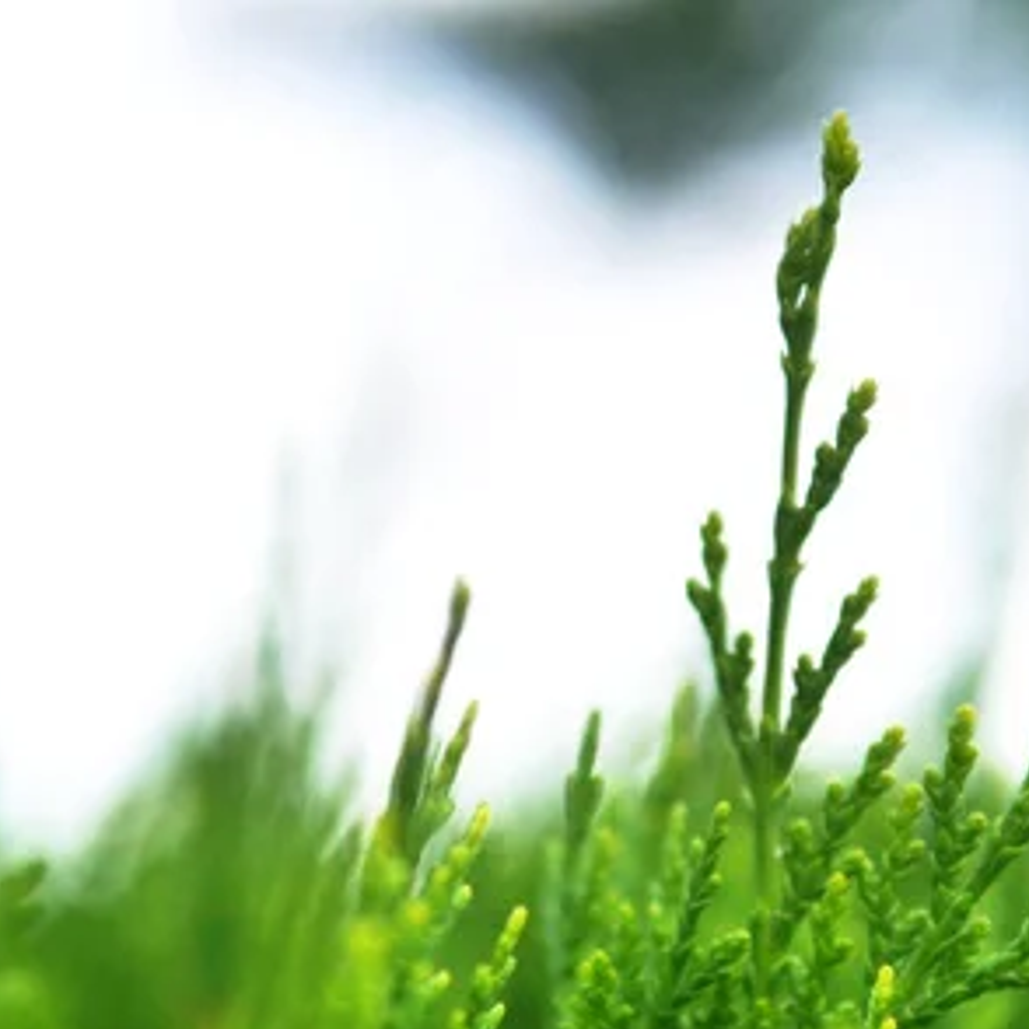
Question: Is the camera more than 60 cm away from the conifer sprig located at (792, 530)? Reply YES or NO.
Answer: NO

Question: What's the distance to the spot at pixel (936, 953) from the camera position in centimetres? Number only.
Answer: 22.5

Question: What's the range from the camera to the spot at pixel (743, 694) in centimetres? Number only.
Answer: 23.0

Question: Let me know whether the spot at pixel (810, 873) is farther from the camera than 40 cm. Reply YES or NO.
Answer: NO

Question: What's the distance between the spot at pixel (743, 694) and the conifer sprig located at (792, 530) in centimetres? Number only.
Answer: 1.4

